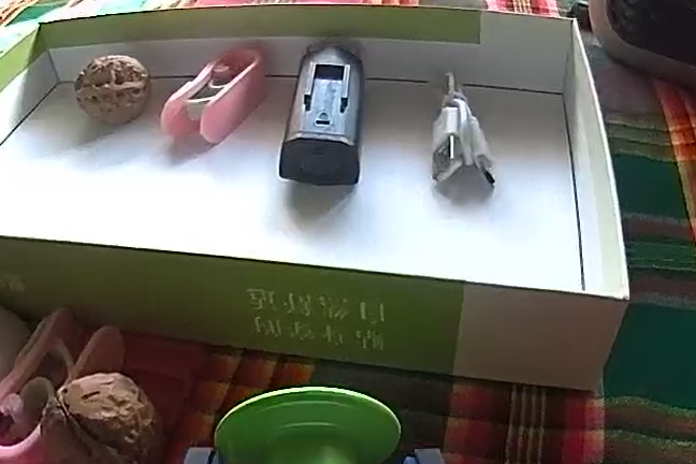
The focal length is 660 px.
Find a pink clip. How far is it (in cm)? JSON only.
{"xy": [225, 92], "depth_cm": 23.9}
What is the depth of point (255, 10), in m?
0.26
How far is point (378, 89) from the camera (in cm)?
25.9
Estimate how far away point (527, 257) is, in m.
0.19
